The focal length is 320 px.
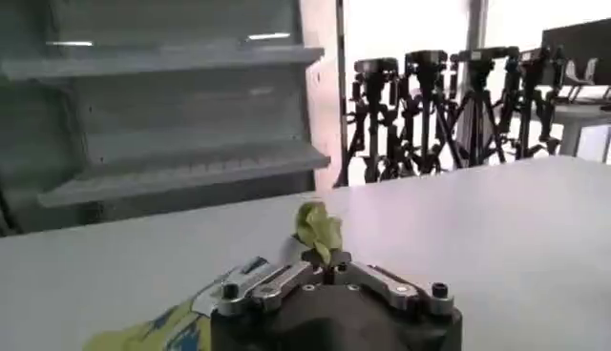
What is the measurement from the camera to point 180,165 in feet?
3.772

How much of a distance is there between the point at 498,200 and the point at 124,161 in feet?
4.224

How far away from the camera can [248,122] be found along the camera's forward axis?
54.08 inches

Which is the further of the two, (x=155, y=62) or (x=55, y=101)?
(x=55, y=101)

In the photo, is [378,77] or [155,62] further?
[378,77]

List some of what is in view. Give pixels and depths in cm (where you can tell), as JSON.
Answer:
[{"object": "cloth", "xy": [173, 322], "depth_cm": 28.6}, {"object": "T-shirt", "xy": [317, 230]}]

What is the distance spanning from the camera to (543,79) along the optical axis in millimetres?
1432

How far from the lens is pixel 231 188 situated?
4.575 feet

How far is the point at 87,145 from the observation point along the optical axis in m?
1.234

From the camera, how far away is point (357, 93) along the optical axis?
1.356m

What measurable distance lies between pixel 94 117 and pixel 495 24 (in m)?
2.124

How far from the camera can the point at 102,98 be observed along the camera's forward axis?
121.0 cm

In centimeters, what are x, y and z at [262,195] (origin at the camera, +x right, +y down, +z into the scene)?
(-20.3, 7.1, 144.1)

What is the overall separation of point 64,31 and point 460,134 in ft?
6.117

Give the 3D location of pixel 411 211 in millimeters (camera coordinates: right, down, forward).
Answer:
(169, 51, 505)

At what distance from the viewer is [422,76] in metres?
1.347

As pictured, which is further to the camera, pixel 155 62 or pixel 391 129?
pixel 391 129

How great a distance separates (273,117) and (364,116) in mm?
395
